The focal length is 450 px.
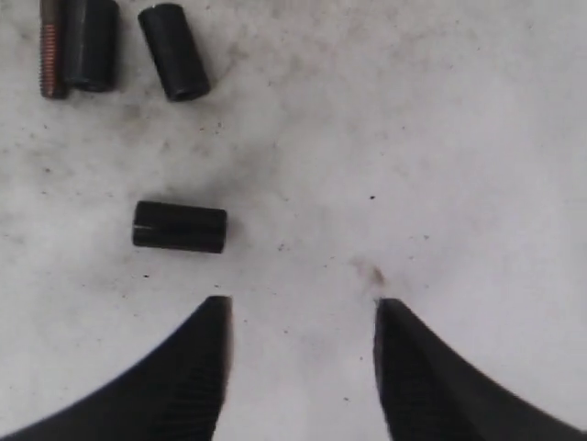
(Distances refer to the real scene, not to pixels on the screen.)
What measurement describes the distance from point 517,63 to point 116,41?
196mm

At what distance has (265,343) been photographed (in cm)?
19.5

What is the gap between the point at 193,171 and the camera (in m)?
0.19

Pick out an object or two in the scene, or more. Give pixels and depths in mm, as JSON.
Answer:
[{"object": "loose bolt", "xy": [50, 55], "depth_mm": 164}, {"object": "black sleeve", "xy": [179, 227], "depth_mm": 172}, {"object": "white cloth", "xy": [440, 138], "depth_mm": 224}]

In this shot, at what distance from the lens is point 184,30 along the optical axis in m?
0.17

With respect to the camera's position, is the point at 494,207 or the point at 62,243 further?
the point at 494,207

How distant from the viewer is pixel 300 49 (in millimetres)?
203

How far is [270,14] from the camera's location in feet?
0.65

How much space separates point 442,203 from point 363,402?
154 millimetres

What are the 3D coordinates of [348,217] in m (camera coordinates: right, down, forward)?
(0.025, 0.008, 0.208)

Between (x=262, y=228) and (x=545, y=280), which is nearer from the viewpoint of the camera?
(x=262, y=228)

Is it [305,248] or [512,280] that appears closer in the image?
[305,248]

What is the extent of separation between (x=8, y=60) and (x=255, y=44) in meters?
0.09

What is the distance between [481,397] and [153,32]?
0.524ft

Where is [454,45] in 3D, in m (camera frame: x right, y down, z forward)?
(0.080, -0.077, 0.228)

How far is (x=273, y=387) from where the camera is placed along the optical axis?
0.643 ft

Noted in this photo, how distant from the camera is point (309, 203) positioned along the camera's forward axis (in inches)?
7.97

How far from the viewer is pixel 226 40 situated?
0.19 m
